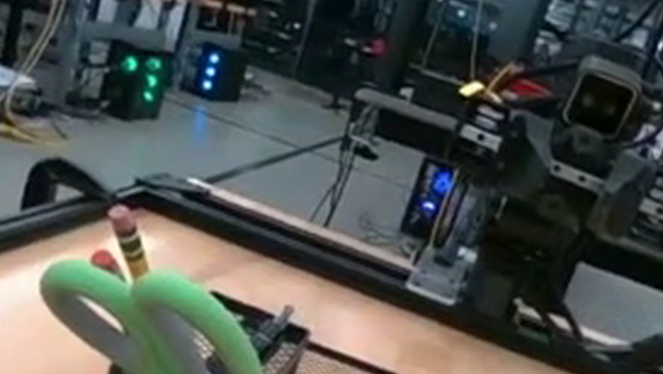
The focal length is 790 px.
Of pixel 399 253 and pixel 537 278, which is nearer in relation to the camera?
pixel 537 278

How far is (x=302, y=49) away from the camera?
17.299ft

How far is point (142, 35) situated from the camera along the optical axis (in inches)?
197.83

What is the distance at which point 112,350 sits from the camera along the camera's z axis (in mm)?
249

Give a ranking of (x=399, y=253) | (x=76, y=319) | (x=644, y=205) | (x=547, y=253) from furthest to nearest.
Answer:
(x=399, y=253) → (x=547, y=253) → (x=644, y=205) → (x=76, y=319)

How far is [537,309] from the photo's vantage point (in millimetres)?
759

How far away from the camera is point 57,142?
4068 millimetres

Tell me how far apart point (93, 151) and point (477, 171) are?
3.722 metres

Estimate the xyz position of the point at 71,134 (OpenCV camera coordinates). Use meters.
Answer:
(-1.360, -0.263, 4.257)

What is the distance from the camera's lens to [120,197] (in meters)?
0.755

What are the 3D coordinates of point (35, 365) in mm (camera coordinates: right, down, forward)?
(-168, 102, 446)

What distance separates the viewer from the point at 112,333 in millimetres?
244

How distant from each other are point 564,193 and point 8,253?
418mm

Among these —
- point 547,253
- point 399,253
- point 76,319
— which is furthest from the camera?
point 399,253

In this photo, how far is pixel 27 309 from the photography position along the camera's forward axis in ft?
1.673

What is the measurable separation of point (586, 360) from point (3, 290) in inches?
19.78

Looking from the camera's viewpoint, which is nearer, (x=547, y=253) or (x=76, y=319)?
(x=76, y=319)

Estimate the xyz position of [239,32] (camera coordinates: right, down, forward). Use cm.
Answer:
(-59.5, -99.2, 532.7)

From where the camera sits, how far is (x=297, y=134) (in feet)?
16.927

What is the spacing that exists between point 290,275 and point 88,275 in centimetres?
50.2

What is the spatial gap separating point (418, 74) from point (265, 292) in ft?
2.300

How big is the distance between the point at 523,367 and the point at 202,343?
50.9 centimetres
